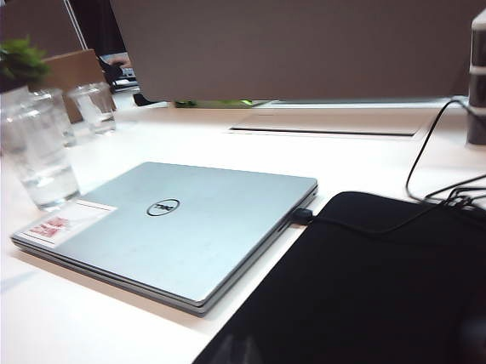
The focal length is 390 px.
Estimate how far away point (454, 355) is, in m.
0.250
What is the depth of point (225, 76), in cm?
89.4
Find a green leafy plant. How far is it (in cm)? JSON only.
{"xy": [23, 67], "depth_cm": 90.9}
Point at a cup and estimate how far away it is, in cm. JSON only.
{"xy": [91, 98], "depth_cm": 89.5}
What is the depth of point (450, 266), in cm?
32.2
